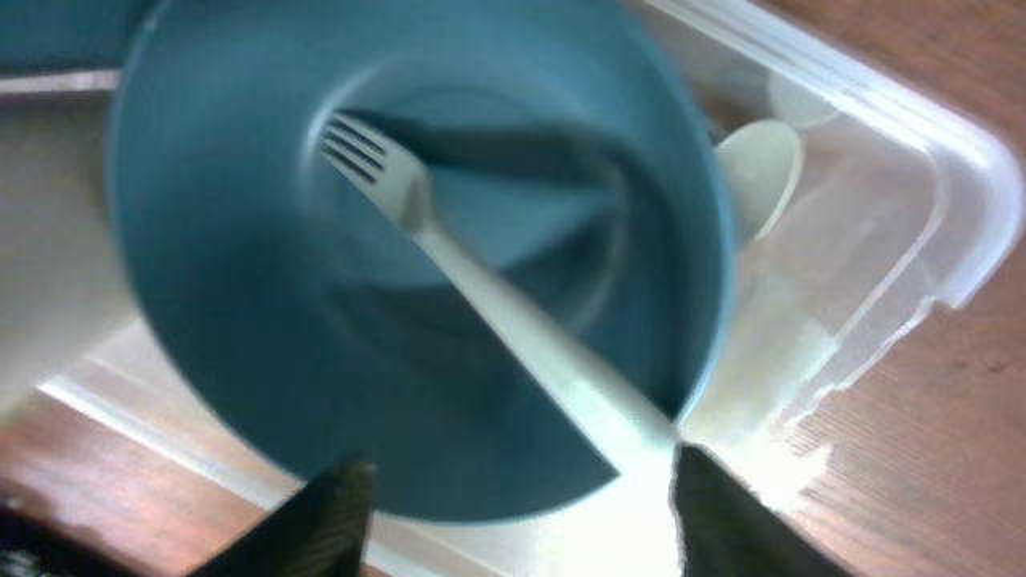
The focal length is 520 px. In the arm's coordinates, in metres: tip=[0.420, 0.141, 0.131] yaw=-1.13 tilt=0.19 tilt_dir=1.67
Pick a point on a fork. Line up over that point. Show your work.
Fork: at (499, 292)
Where the gripper would land: (545, 338)
Gap right in the image: about -0.015 m
Gap up in the image: about 0.008 m
Image right, in the arm's axes = (cos(yaw), sin(yaw)) = (cos(-1.13), sin(-1.13)) = (0.427, -0.904)
Image up, in the arm's axes = (-sin(yaw), cos(yaw)) = (0.904, 0.427)
Move = gap right * image right + gap up * image up = -0.015 * (0.427, -0.904) + 0.008 * (0.904, 0.427) = (0.001, 0.017) m
Target = tip + move = (0.420, 0.141) + (0.001, 0.017) = (0.421, 0.158) m
Distance to move = sqrt(0.001^2 + 0.017^2) = 0.017 m
Lined up already (within 0.02 m)? 0.017 < 0.02, so yes
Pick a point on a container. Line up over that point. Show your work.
Container: at (914, 191)
Where the gripper would land: (545, 338)
Gap right in the image: about 0.125 m
Gap up in the image: about 0.033 m
Image right, in the arm's axes = (cos(yaw), sin(yaw)) = (cos(-1.13), sin(-1.13)) = (0.427, -0.904)
Image up, in the arm's axes = (-sin(yaw), cos(yaw)) = (0.904, 0.427)
Move = gap right * image right + gap up * image up = 0.125 * (0.427, -0.904) + 0.033 * (0.904, 0.427) = (0.083, -0.099) m
Target = tip + move = (0.420, 0.141) + (0.083, -0.099) = (0.503, 0.042) m
Distance to move = sqrt(0.083^2 + (-0.099)^2) = 0.129 m
Lined up already (within 0.02 m)? 0.129 >= 0.02, so no
